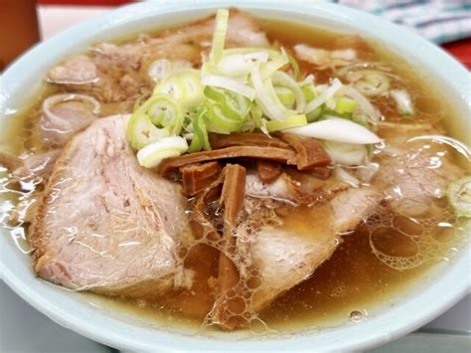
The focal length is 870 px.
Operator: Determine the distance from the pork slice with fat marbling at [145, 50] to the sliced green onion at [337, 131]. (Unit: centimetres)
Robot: Best guess: 12.3 cm.
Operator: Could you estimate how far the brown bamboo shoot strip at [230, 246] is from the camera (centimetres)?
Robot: The camera is 32.8 cm from the brown bamboo shoot strip at [230, 246].
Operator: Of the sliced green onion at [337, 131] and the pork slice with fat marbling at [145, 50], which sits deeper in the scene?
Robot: That would be the pork slice with fat marbling.
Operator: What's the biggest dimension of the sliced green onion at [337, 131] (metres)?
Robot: Maybe 0.039 m.
